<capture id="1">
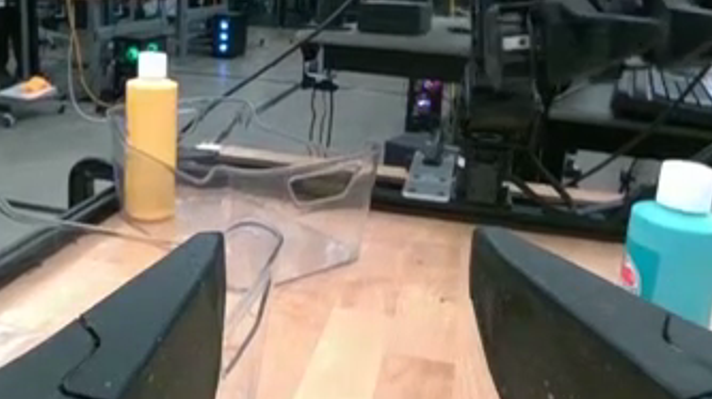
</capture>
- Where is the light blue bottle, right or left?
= right
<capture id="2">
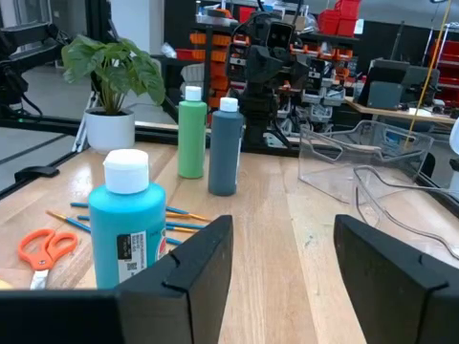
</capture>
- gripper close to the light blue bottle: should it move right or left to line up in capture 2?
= left
